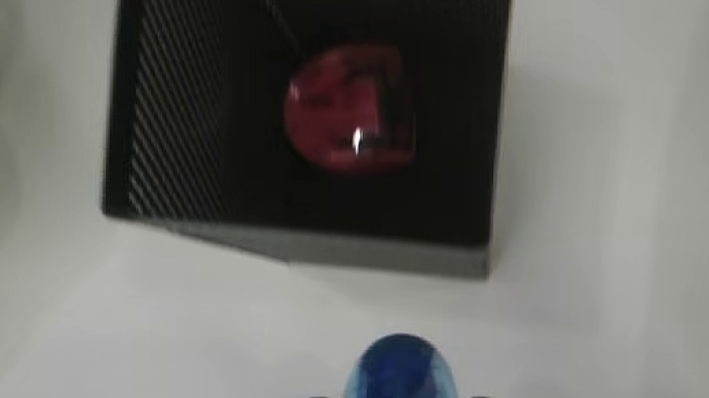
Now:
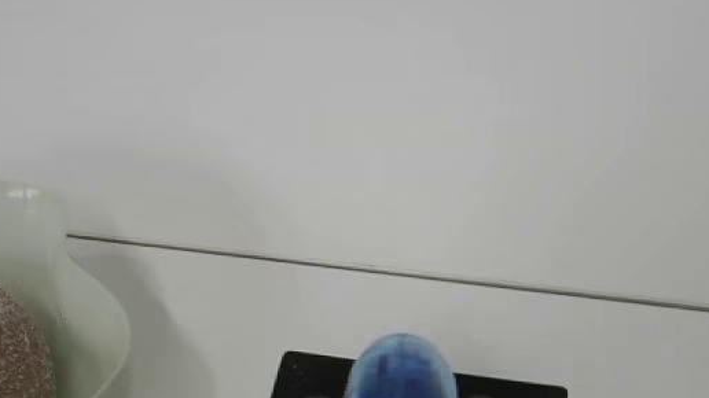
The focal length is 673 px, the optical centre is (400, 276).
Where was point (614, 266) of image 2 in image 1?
out of view
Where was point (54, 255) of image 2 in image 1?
out of view
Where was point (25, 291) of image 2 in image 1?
out of view
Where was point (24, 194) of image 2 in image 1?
out of view
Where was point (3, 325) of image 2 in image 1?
out of view
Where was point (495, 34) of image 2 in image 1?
out of view
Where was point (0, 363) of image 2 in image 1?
out of view
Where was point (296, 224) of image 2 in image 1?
out of view
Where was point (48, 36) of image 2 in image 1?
out of view
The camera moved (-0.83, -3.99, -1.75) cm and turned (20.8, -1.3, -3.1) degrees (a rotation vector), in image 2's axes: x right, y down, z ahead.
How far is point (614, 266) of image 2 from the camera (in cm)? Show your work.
In image 1: out of view, so can't triangulate
Depth by eye ≈ 28.4 cm
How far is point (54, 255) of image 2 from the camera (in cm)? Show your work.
In image 1: out of view, so can't triangulate
Depth by eye ≈ 28.9 cm
